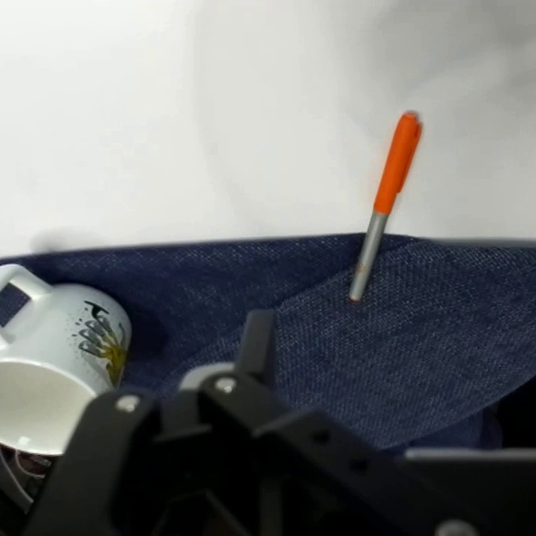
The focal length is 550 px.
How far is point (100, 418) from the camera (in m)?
0.103
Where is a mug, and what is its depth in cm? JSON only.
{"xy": [61, 342], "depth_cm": 32.7}
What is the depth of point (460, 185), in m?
0.353
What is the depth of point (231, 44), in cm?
29.9
